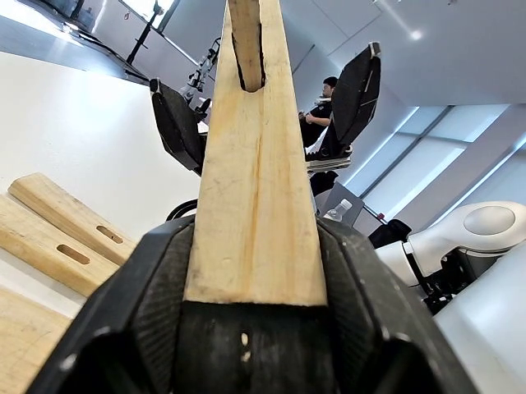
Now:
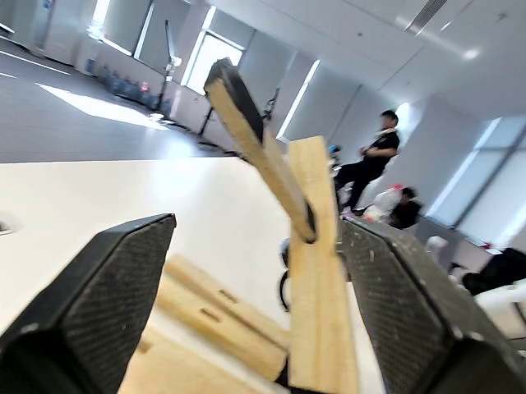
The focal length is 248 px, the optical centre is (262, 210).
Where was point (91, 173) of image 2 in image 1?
out of view
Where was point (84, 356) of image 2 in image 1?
on the gripper
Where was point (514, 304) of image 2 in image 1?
[408, 256]
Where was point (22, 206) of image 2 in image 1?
out of view
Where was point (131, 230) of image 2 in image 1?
on the gripper
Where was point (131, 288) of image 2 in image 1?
on the gripper
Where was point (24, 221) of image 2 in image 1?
out of view
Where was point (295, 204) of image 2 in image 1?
moved
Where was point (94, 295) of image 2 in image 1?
on the gripper
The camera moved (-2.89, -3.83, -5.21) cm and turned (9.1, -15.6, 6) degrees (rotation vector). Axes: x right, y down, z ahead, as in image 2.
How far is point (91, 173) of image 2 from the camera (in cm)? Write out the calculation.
Same point in image 1: out of view, so can't triangulate
Depth by eye ~ 52.7 cm
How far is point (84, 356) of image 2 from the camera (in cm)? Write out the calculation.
Same point in image 1: it moves with the camera, so can't triangulate
Depth by eye ~ 5.1 cm
